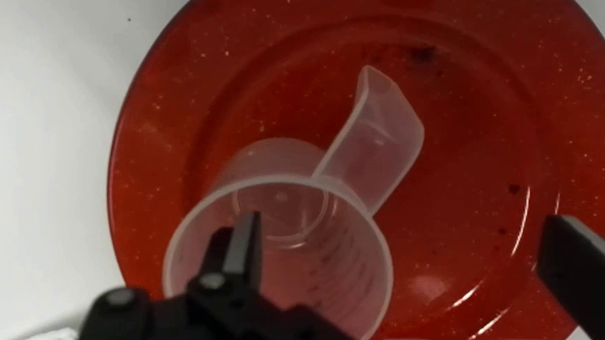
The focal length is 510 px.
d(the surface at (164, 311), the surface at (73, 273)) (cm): 20.1
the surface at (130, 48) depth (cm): 25.0
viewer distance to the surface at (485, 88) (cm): 24.3
